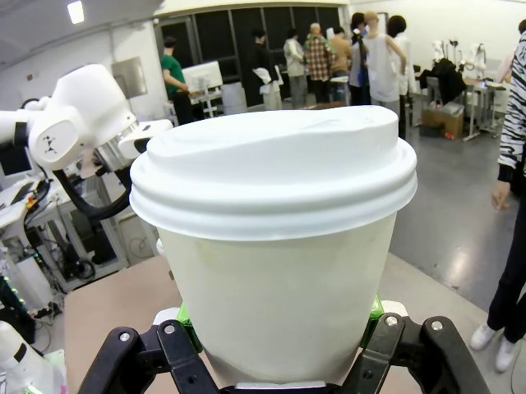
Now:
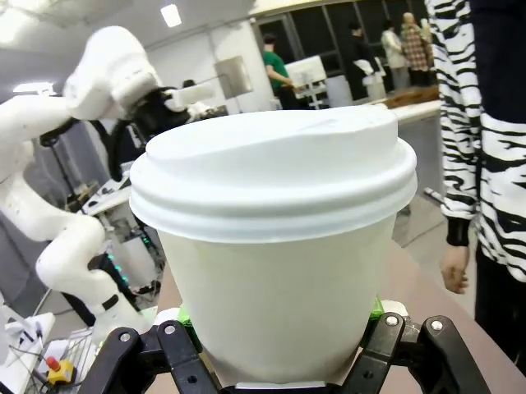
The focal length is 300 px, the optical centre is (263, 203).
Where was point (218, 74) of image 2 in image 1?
[114, 75]
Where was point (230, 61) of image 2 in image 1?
[128, 63]
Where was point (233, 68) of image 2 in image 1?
[129, 70]
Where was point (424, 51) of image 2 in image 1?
[326, 61]
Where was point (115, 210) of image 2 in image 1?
[7, 228]
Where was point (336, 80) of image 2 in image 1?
[233, 86]
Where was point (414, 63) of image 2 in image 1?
[314, 73]
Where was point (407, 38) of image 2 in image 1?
[310, 48]
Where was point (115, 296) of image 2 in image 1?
[21, 349]
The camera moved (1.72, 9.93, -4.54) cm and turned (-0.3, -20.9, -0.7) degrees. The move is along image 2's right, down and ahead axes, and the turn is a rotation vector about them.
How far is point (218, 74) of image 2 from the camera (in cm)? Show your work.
In image 1: (114, 75)
Lens distortion: too large to triangulate
Depth ≈ 584.8 cm
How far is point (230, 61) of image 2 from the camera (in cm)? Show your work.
In image 1: (128, 63)
Lens distortion: too large to triangulate
Depth ≈ 579.1 cm
